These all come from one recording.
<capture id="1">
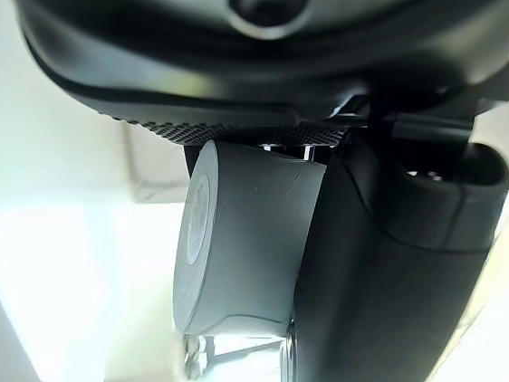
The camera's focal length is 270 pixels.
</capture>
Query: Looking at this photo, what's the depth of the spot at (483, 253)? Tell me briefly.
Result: Roughly 54mm from the viewpoint.
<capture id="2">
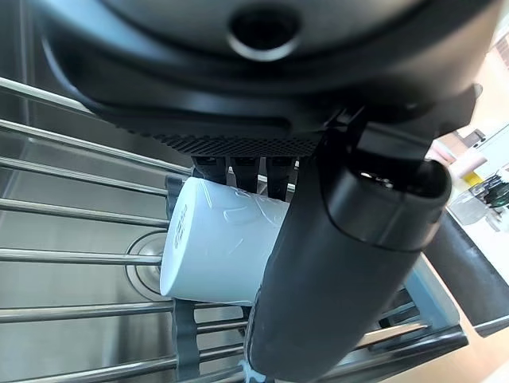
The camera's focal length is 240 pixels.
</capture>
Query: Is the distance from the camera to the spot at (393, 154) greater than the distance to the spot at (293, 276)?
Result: No
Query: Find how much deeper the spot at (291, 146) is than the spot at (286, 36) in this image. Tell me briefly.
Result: by 44mm
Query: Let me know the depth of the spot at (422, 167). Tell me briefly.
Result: About 72mm from the camera.
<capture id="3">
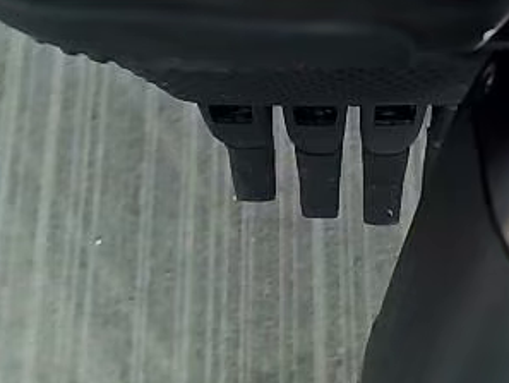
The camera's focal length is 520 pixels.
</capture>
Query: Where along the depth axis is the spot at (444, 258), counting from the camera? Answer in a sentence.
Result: It's roughly 65mm from the lens.
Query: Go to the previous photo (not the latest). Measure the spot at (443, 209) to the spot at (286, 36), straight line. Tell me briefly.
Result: Somewhere around 61mm.
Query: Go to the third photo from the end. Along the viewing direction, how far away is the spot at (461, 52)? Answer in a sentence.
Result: That's 44mm.
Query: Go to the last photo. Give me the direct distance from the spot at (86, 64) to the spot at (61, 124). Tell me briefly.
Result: Roughly 78mm.
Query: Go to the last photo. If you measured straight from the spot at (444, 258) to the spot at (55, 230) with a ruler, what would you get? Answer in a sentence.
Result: They're about 601mm apart.
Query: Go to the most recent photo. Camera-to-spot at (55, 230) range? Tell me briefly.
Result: Somewhere near 617mm.
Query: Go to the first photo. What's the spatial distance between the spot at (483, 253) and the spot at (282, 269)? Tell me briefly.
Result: Best guess: 50mm.
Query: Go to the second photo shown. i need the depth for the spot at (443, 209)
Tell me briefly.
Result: 68mm from the camera.
